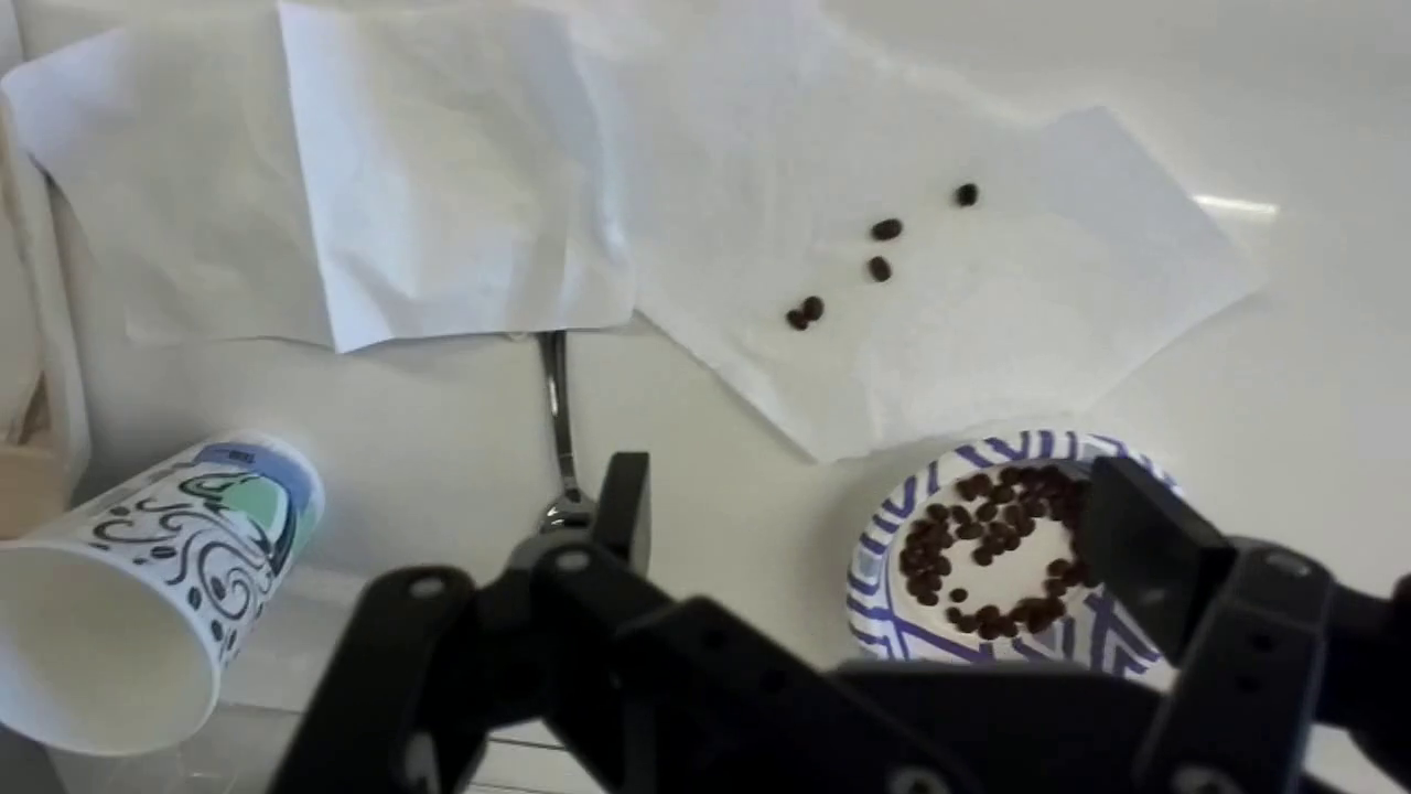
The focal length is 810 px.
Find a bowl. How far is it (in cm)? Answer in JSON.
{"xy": [904, 630], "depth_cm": 38.2}
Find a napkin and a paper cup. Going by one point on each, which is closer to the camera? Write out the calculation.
Napkin: pixel (786, 136), depth: about 30.5 cm
Paper cup: pixel (139, 582), depth: about 25.4 cm
Comparison: 25.4 < 30.5
Closer to the camera: paper cup
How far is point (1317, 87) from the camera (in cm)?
29.8
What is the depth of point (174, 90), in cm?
29.8
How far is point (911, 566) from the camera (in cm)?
37.5
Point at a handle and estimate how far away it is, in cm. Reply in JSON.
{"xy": [551, 340], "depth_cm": 33.8}
